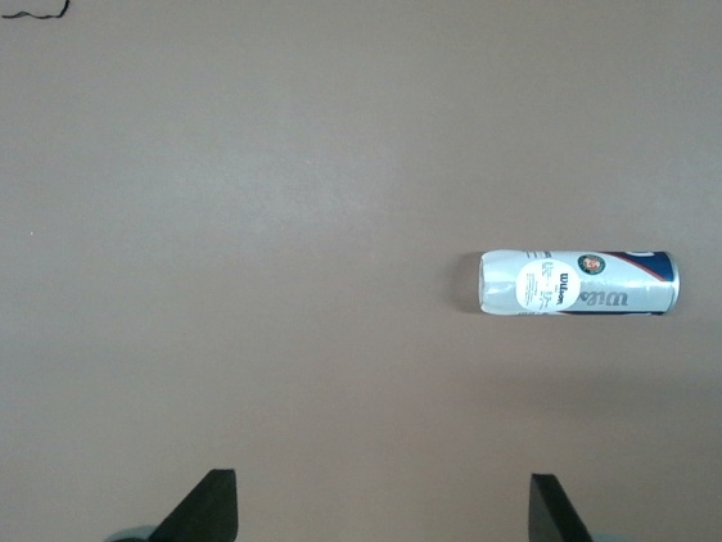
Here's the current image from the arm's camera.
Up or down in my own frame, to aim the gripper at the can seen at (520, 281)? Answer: up
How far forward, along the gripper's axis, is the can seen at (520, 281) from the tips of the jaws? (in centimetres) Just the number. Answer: 38.7
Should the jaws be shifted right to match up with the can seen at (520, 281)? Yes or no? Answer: yes
